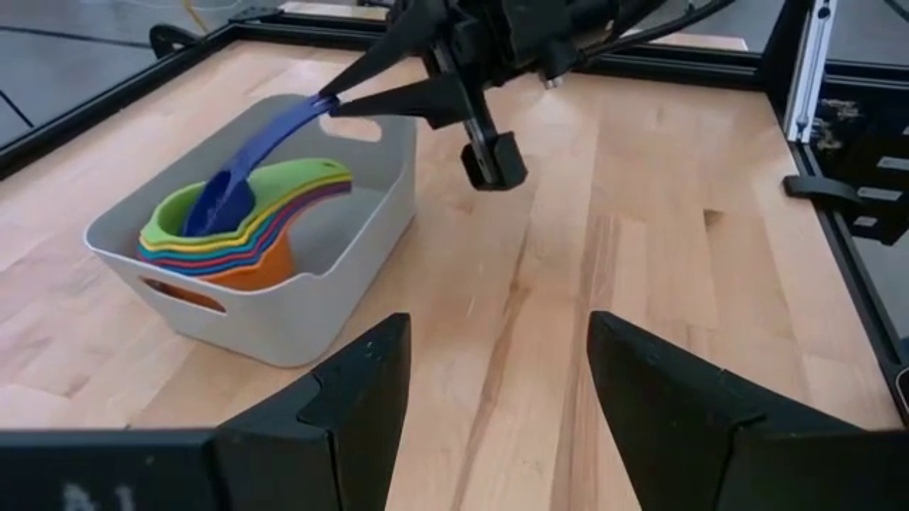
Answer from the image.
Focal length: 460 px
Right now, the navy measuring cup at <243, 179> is 23.1 cm from the gripper tips.
